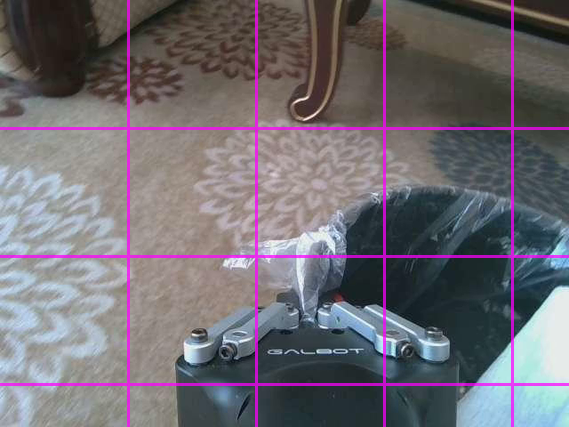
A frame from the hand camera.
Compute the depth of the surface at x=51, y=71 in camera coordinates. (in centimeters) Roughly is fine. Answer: 66 cm
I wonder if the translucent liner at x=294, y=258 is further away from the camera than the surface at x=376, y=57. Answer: no
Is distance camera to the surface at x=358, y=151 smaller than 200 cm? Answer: yes
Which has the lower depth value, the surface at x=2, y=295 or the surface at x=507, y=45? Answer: the surface at x=2, y=295
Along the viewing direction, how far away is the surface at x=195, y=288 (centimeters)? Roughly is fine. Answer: 50 cm
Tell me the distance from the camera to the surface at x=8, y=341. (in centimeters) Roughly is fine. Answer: 41 cm
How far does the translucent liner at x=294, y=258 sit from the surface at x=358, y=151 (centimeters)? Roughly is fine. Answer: 64 cm
